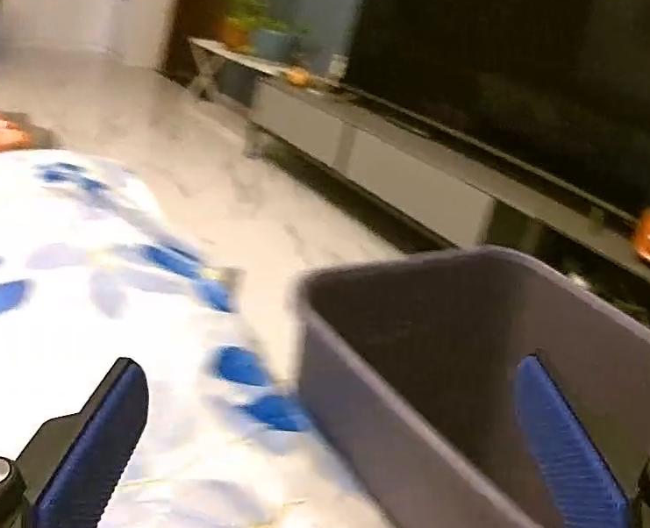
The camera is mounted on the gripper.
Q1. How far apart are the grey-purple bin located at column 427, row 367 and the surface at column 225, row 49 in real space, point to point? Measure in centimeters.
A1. 271.3 cm.

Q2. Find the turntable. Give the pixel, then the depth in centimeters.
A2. I can't tell, because I don't see any turntable.

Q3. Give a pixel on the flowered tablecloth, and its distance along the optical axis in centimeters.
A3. column 199, row 525, 17.9 cm

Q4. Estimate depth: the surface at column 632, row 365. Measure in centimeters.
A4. 33.3 cm.

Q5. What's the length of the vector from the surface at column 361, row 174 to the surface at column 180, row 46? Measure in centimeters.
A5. 281.7 cm.

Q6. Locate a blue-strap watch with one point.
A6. I can't find the blue-strap watch in this picture.

